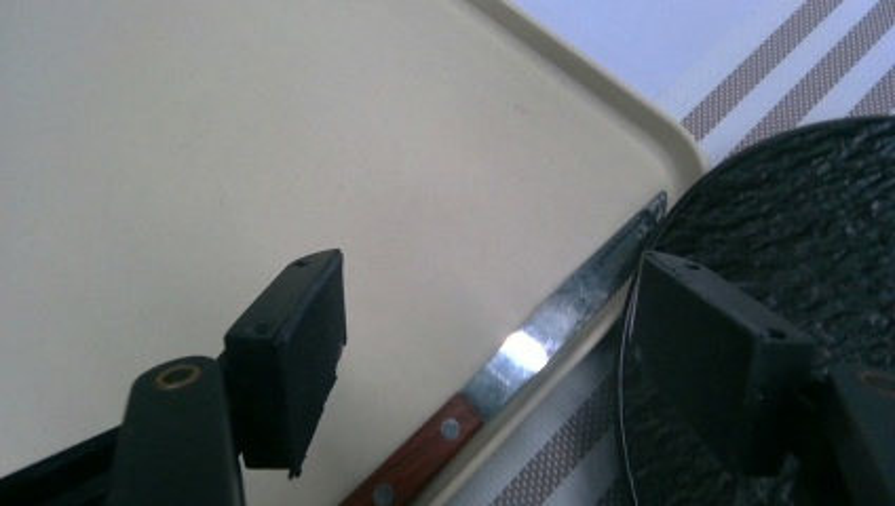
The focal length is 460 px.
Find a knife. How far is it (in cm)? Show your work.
Location: (573, 304)
Opposite edges: (502, 346), (532, 376)
Size in pixels = sqrt((532 - 502)^2 + (376 - 346)^2) = 42 px
Real size: about 1.4 cm
Depth = focal length * real size / size in pixels = 460 * 1.4 / 42 = 15.3 cm
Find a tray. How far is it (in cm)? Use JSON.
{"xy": [235, 138], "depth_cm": 19.2}
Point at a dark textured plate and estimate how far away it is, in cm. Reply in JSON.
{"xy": [784, 220], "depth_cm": 15.6}
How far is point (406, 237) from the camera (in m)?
0.175
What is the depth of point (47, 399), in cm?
15.9
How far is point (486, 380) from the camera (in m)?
0.151
